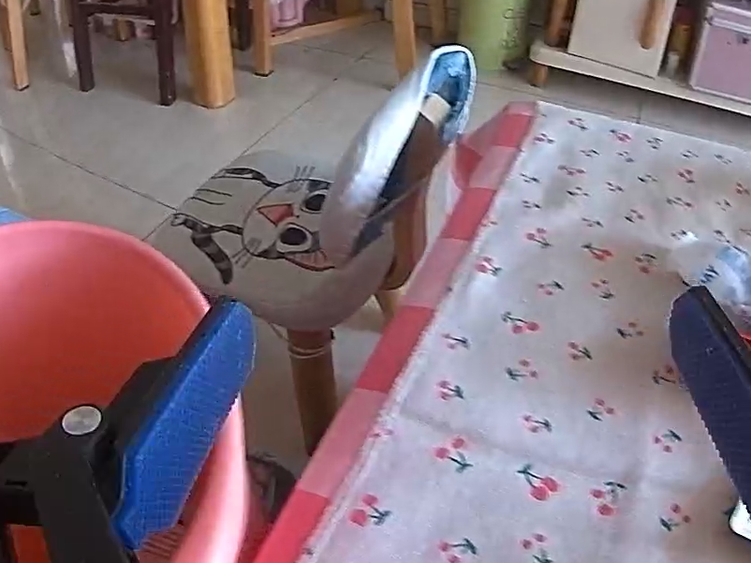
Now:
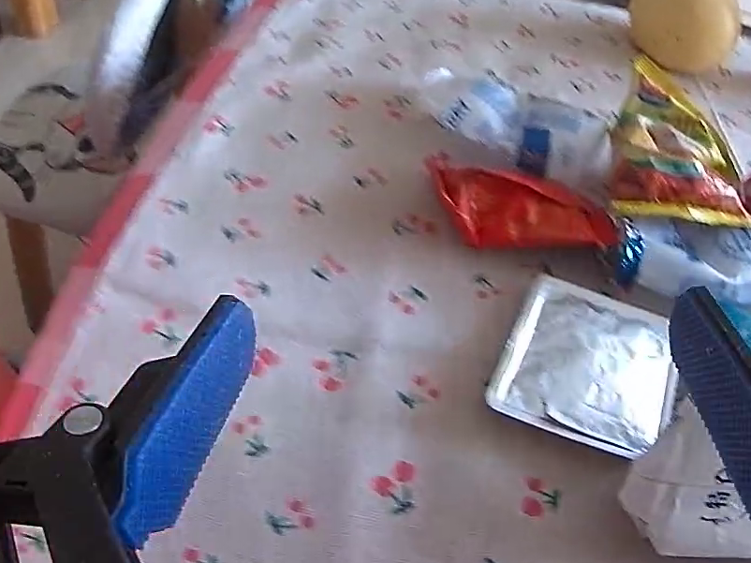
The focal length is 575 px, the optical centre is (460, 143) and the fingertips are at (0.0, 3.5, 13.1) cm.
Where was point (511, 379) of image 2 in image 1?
[750, 510]
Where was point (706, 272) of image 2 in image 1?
out of view
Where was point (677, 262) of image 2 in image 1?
out of view
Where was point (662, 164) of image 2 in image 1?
out of view
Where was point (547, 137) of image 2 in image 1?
out of view
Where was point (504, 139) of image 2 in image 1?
[746, 303]
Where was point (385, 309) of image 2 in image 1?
[649, 448]
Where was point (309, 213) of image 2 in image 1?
[581, 359]
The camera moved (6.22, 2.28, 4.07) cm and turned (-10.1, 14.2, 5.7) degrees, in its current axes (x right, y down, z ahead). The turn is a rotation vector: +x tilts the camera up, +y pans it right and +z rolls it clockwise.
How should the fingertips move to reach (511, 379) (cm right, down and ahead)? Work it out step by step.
Match in image 1: (750, 510)
Lens distortion: too large to triangulate
Estimated depth ≈ 18.3 cm
Right of the camera ≈ 1.7 cm
Down from the camera ≈ 8.0 cm
From the fingertips = (right, down, depth) - fingertips = (1.7, 8.0, 18.3) - (0.0, 3.5, 13.1) = (1.7, 4.5, 5.2) cm
Is that point where the fingertips would close? no
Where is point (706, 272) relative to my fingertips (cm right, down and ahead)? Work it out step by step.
Match in image 1: out of view, so can't triangulate
Estimated depth ≈ 20.9 cm
Right of the camera ≈ 9.7 cm
Down from the camera ≈ 5.1 cm
From the fingertips = (right, down, depth) - fingertips = (9.7, 5.1, 20.9) - (0.0, 3.5, 13.1) = (9.7, 1.6, 7.8) cm
Is that point where the fingertips would close? no
